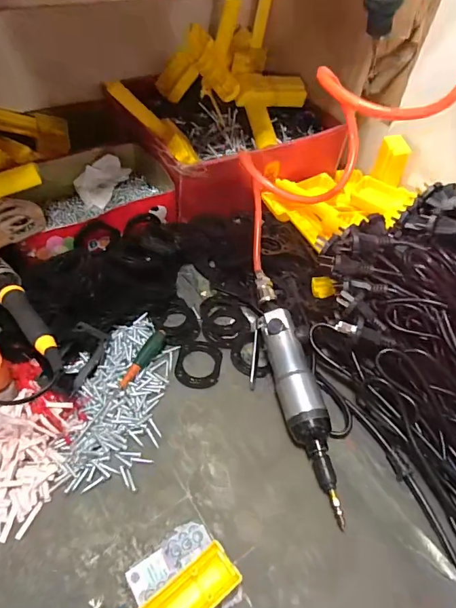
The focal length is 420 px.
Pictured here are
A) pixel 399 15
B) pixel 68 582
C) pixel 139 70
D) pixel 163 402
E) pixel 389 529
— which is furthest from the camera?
pixel 139 70

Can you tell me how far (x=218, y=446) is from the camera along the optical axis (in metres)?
0.41

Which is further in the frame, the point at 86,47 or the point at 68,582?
the point at 86,47

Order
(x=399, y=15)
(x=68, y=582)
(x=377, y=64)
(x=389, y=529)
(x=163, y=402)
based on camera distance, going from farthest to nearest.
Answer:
(x=377, y=64) → (x=399, y=15) → (x=163, y=402) → (x=389, y=529) → (x=68, y=582)

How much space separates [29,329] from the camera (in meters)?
0.38

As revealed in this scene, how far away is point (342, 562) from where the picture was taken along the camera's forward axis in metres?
0.35

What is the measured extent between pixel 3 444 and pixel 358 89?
24.81 inches

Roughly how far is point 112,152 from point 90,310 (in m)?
0.26

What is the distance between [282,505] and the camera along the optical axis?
0.38 m

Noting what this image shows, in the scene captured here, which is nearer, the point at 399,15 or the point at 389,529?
the point at 389,529

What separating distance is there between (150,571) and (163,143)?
481mm

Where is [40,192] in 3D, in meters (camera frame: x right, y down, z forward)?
(-0.257, -0.153, 0.563)

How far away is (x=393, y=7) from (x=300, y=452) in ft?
1.56

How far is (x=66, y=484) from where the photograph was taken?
0.37 m

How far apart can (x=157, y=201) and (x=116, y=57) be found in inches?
10.47

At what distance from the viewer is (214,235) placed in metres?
0.57

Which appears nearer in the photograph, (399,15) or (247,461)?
(247,461)

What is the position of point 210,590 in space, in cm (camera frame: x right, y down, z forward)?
(-1.4, 21.5, 31.3)

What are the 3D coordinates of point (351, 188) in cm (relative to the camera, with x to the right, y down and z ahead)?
(19.4, -18.2, 65.7)

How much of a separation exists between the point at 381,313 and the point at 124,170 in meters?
0.41

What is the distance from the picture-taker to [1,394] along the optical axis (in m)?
0.39

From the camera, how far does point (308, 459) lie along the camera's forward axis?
40.3 centimetres

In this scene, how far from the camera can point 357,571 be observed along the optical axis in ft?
1.14
